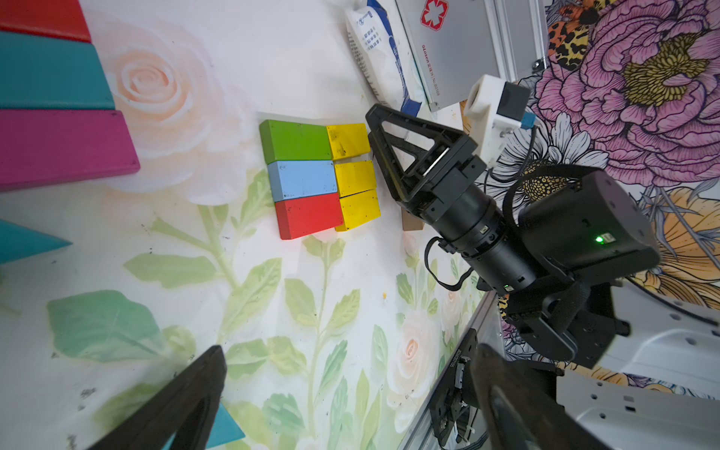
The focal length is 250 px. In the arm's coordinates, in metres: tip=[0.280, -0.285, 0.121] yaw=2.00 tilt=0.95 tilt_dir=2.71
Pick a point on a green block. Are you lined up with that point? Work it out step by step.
Green block: at (293, 141)
Going straight down, the gripper lands at: (230, 306)
Gap right in the picture ≈ 0.042 m
Gap up in the picture ≈ 0.120 m
Picture right, in the arm's axes = (cos(yaw), sin(yaw)) = (cos(2.00), sin(2.00)) = (-0.416, 0.909)
Picture up, in the arm's axes = (-sin(yaw), cos(yaw)) = (-0.909, -0.416)
Move = gap right × picture right + gap up × picture up = 0.042 × (-0.416, 0.909) + 0.120 × (-0.909, -0.416) = (-0.127, -0.012) m
Goal = tip + move = (0.280, -0.285) + (-0.127, -0.012) = (0.153, -0.297) m
Length of the move = √((-0.127)² + (-0.012)²) = 0.128 m
Lined up (within 0.02 m)? 0.128 ≥ 0.02, so no
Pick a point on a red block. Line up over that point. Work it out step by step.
Red block: at (308, 214)
Going straight down, the gripper lands at: (230, 306)
Gap right in the picture ≈ 0.057 m
Gap up in the picture ≈ 0.064 m
Picture right, in the arm's axes = (cos(yaw), sin(yaw)) = (cos(2.00), sin(2.00)) = (-0.416, 0.909)
Picture up, in the arm's axes = (-sin(yaw), cos(yaw)) = (-0.909, -0.416)
Move = gap right × picture right + gap up × picture up = 0.057 × (-0.416, 0.909) + 0.064 × (-0.909, -0.416) = (-0.082, 0.025) m
Goal = tip + move = (0.280, -0.285) + (-0.082, 0.025) = (0.198, -0.260) m
Length of the move = √((-0.082)² + 0.025²) = 0.086 m
Lined up already (within 0.02 m)? 0.086 ≥ 0.02, so no
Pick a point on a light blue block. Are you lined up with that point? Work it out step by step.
Light blue block: at (298, 179)
Going straight down, the gripper lands at: (230, 306)
Gap right in the picture ≈ 0.046 m
Gap up in the picture ≈ 0.091 m
Picture right, in the arm's axes = (cos(yaw), sin(yaw)) = (cos(2.00), sin(2.00)) = (-0.416, 0.909)
Picture up, in the arm's axes = (-sin(yaw), cos(yaw)) = (-0.909, -0.416)
Move = gap right × picture right + gap up × picture up = 0.046 × (-0.416, 0.909) + 0.091 × (-0.909, -0.416) = (-0.102, 0.004) m
Goal = tip + move = (0.280, -0.285) + (-0.102, 0.004) = (0.178, -0.281) m
Length of the move = √((-0.102)² + 0.004²) = 0.102 m
Lined up (within 0.02 m)? 0.102 ≥ 0.02, so no
